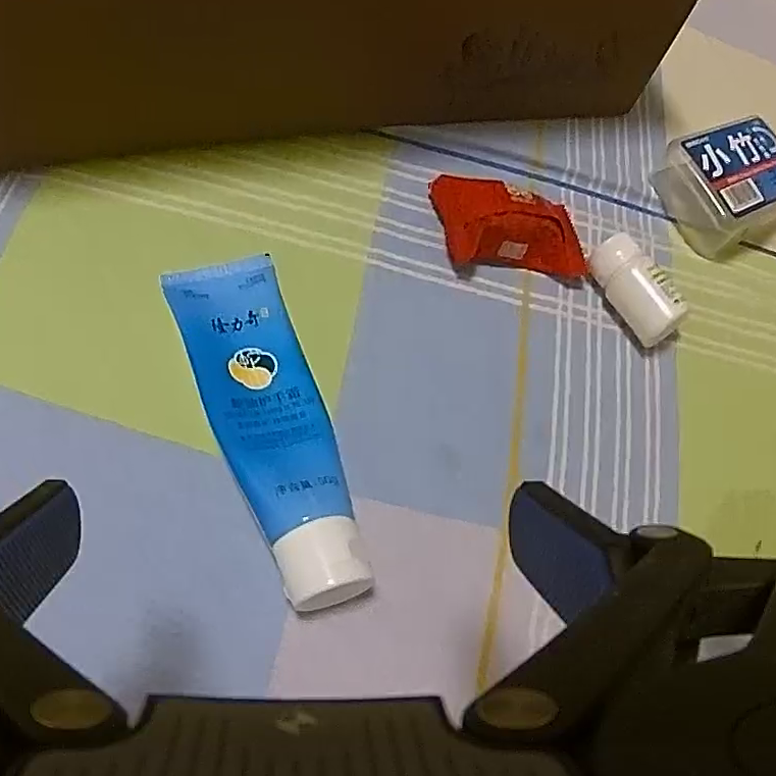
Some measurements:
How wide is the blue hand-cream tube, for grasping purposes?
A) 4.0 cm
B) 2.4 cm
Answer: A) 4.0 cm
